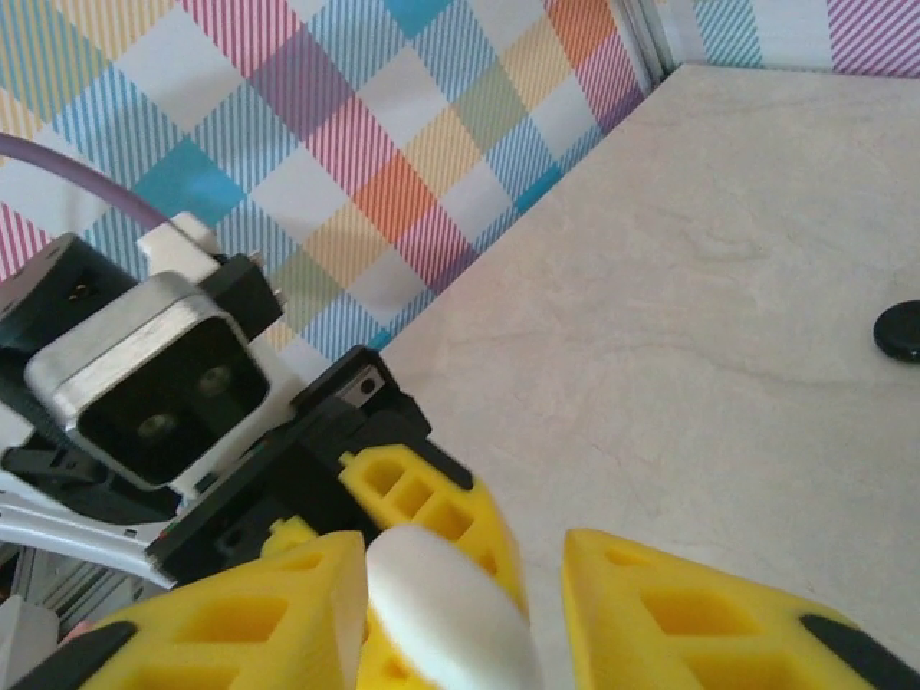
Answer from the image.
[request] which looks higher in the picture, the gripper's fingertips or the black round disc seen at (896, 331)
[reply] The black round disc seen at (896, 331) is higher in the picture.
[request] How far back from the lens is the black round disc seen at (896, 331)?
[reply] The camera sees the black round disc seen at (896, 331) at a depth of 0.398m.
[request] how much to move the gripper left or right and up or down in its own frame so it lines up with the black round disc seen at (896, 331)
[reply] Aligning the claw with the black round disc seen at (896, 331) in the tool frame takes 0.312m right and 0.093m down.
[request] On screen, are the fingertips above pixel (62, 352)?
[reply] No.
